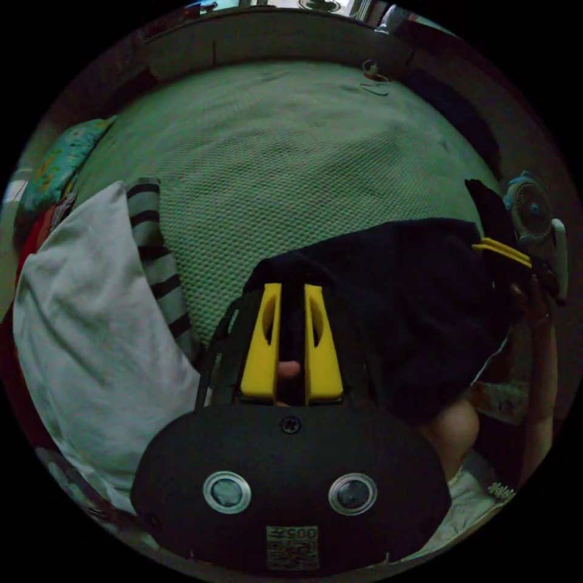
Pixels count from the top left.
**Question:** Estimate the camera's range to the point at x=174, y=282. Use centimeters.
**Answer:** 15.4 centimetres

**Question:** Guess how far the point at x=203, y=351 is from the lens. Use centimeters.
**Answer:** 17.3 centimetres

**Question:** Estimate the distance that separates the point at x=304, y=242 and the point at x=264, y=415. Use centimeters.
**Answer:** 20.7 centimetres

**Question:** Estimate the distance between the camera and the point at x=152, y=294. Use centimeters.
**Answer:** 12.2 centimetres

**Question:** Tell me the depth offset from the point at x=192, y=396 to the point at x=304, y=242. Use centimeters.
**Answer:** 9.6 centimetres

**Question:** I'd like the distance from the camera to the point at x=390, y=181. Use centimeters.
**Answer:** 24.9 centimetres

